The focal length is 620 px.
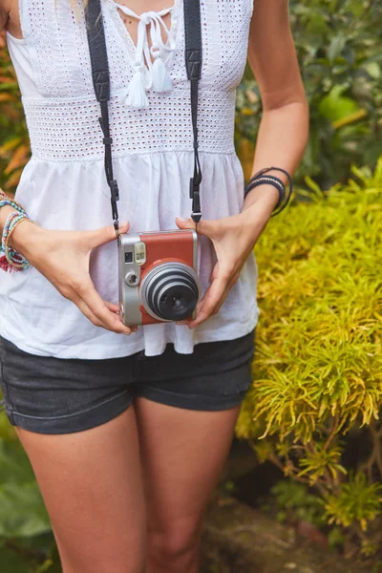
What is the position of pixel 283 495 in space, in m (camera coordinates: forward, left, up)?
(2.15, -0.32, -0.72)

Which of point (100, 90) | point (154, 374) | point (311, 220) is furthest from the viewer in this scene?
point (311, 220)

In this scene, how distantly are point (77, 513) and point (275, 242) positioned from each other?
3.17 ft

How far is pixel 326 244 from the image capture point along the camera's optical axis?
1706 millimetres

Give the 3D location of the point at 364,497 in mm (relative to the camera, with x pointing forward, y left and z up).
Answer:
(1533, -426, -518)

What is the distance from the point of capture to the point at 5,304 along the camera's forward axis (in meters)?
1.02

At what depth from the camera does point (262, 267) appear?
1.69 m

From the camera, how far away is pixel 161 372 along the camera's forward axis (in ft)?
3.42

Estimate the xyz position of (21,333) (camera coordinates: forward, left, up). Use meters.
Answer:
(0.98, 0.27, -0.07)

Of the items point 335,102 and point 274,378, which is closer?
point 274,378

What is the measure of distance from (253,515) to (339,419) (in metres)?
0.95

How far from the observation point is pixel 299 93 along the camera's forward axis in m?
1.18

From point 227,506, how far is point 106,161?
64.9 inches

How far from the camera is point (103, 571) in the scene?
106 cm

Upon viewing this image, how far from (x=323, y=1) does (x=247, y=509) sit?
1.77 metres

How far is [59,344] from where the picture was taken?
96cm

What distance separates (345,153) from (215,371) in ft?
5.57

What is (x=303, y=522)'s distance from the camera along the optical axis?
2.05m

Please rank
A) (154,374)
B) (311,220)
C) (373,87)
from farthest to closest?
(373,87) > (311,220) > (154,374)

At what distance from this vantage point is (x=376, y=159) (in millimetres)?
2299

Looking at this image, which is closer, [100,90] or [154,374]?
[100,90]

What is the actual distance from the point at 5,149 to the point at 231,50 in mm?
1502
